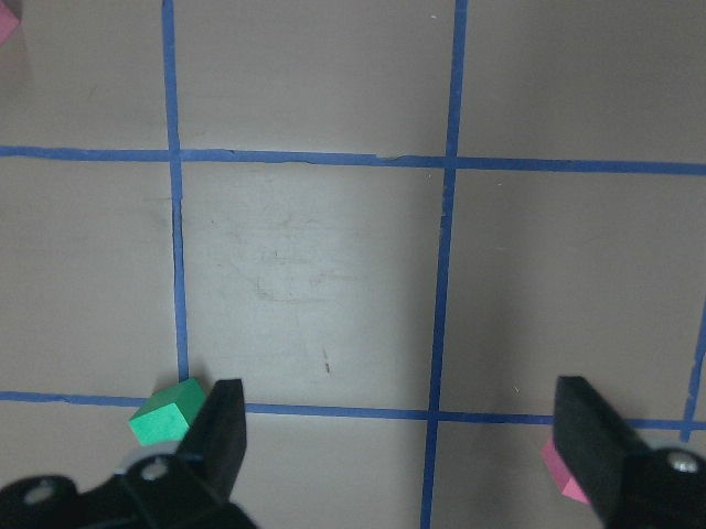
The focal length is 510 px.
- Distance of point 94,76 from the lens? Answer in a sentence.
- Point 94,76 sits about 0.439 metres away.
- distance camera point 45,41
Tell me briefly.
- Estimated at 0.436 metres.
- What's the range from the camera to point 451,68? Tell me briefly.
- 0.431 metres or so.
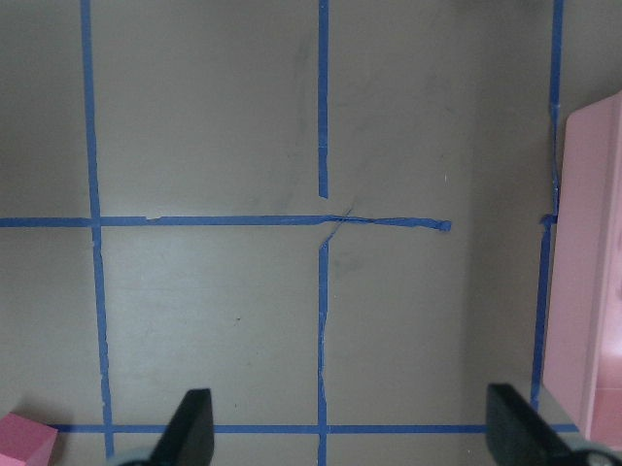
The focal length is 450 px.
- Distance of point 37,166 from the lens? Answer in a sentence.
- Point 37,166 sits about 0.478 metres away.
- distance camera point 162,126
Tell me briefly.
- Estimated at 0.473 metres.
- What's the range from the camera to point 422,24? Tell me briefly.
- 0.458 metres or so.
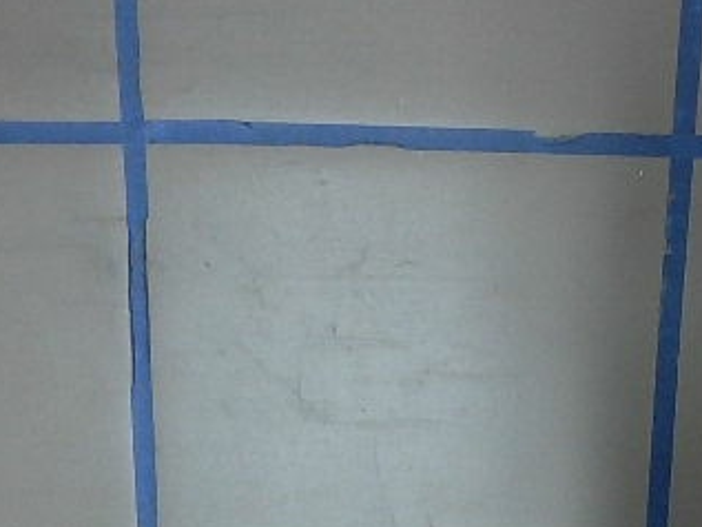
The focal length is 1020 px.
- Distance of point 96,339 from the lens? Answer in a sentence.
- Point 96,339 sits about 0.485 metres away.
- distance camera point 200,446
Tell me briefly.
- Estimated at 0.481 metres.
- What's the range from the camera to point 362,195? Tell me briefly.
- 0.460 metres or so.
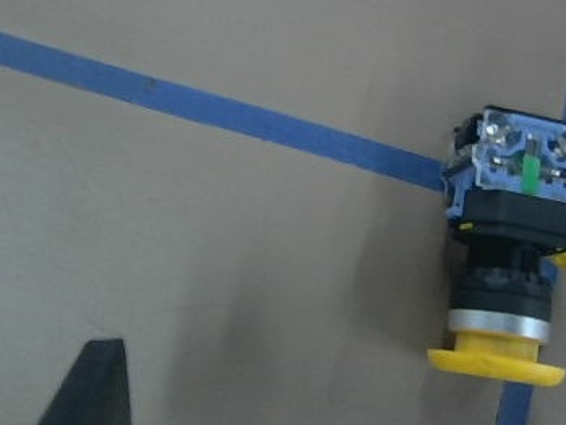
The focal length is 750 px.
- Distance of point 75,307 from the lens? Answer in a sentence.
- Point 75,307 sits about 0.219 metres away.
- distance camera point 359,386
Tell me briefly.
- Estimated at 0.228 metres.
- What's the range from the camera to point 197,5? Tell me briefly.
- 0.239 metres or so.
